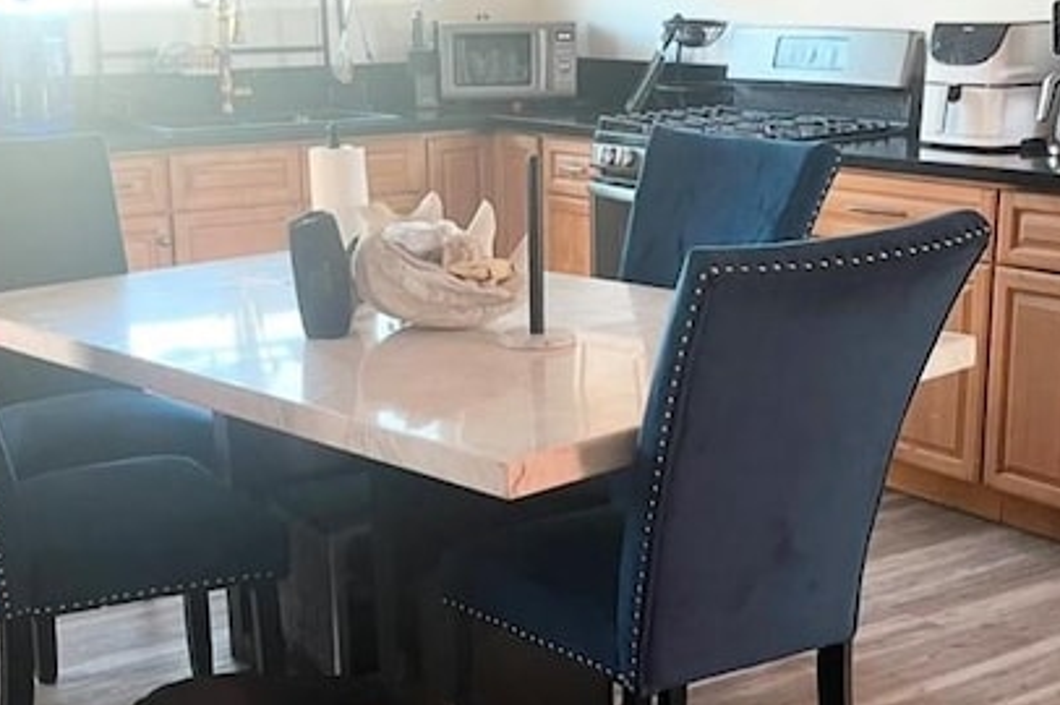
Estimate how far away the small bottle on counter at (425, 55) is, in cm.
590.2
